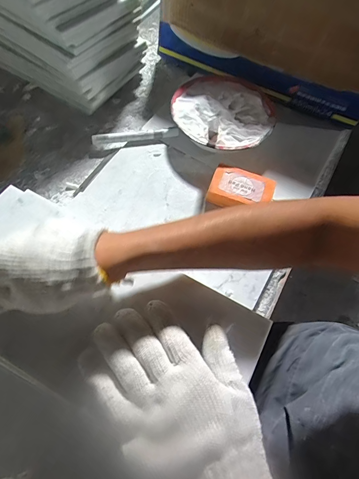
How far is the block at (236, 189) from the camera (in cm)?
46.8
